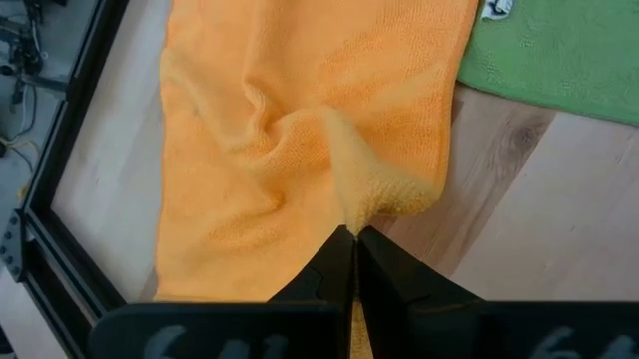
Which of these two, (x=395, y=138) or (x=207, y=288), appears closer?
(x=395, y=138)

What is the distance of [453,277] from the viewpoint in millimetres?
182

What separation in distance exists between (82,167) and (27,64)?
8.891 feet

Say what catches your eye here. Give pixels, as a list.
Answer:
- orange towel [351,203]

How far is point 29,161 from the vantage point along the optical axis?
7.094ft

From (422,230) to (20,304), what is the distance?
17.97 inches

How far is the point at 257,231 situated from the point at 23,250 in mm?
318

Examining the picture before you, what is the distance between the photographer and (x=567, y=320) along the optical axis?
35 mm

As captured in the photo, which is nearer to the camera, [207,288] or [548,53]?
[548,53]

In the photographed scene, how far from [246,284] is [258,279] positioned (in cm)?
1.2

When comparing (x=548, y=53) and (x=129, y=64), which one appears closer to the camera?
(x=548, y=53)

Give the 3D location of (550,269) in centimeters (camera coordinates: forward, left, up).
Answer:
(16.2, -11.6, -4.4)

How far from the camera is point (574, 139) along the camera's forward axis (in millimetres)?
161

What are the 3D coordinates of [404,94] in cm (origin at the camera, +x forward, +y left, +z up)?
(19.0, -4.9, 5.2)

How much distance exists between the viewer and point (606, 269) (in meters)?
0.153

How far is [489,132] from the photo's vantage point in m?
0.178

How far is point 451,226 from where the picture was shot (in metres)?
0.184

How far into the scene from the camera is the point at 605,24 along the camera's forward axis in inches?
6.14
